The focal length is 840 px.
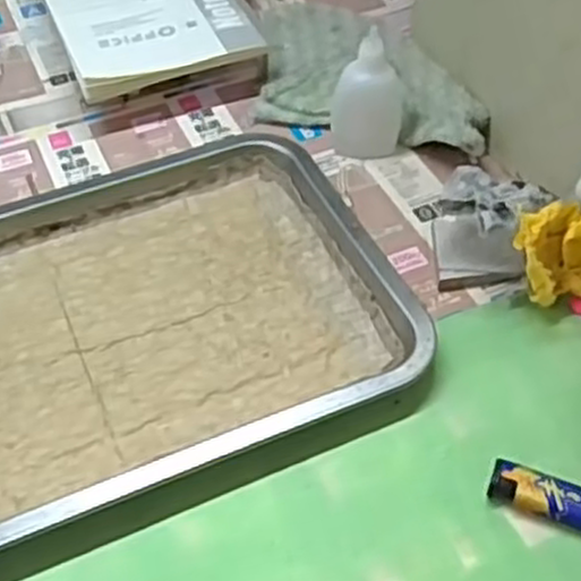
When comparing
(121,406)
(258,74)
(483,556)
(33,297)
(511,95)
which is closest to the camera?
(483,556)

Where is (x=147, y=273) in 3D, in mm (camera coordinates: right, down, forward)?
(-84, -10, 491)

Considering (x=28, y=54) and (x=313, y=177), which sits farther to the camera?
(x=28, y=54)

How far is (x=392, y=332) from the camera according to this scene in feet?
1.51

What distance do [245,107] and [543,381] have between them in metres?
0.29

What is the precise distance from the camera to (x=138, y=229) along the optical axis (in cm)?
51.5

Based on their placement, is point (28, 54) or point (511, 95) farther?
point (28, 54)

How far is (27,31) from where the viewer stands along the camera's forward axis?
667mm

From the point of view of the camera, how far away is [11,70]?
633 millimetres

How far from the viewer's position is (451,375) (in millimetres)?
444

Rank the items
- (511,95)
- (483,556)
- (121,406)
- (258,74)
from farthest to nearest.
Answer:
1. (258,74)
2. (511,95)
3. (121,406)
4. (483,556)

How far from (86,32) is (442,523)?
41.4cm

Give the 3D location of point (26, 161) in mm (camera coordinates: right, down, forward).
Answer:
(-180, -88, 562)

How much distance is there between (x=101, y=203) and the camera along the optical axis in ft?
1.72

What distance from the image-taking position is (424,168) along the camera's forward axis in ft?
1.83

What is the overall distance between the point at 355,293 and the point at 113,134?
22.0 centimetres

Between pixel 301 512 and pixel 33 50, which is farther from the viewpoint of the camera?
pixel 33 50

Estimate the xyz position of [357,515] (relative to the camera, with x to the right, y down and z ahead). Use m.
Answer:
(0.031, 0.104, 0.394)

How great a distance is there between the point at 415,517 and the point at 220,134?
30.6 cm

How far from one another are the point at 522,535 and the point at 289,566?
0.349ft

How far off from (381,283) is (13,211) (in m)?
0.23

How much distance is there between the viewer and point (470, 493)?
0.40 metres

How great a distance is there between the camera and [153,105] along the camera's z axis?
0.60 meters
